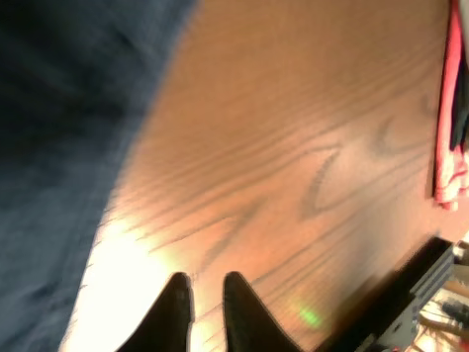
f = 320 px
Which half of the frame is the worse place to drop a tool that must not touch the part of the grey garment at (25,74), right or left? left
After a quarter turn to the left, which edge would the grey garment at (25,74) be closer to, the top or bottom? bottom
